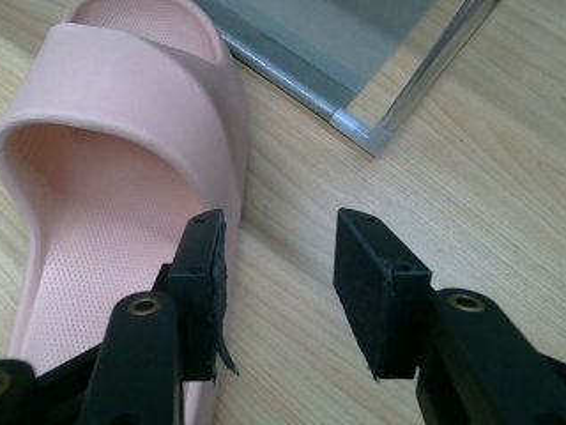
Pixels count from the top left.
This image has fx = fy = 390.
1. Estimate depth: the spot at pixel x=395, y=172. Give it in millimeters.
233 mm
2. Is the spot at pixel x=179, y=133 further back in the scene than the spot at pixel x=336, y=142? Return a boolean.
false
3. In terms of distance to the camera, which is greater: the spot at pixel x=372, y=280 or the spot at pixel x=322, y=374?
the spot at pixel x=322, y=374
